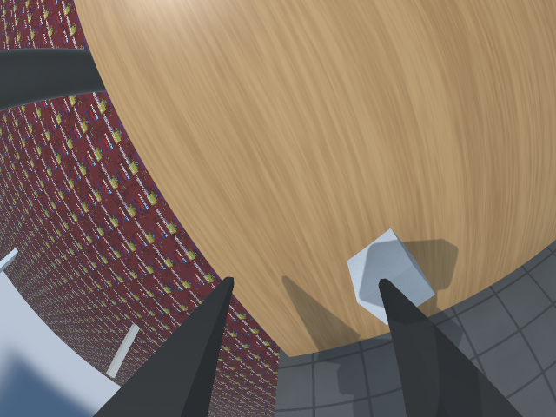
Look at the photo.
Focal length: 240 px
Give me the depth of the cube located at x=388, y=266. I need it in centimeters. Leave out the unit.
11.5
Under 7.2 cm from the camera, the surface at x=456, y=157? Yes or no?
no
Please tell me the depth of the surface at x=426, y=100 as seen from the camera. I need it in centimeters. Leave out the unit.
9.8
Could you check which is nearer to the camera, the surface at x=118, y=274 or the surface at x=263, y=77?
surface at x=263, y=77
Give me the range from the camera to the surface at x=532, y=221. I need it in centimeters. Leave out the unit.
12.2
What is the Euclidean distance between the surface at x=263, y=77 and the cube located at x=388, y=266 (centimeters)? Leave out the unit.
11.6
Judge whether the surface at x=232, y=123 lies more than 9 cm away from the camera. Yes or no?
yes
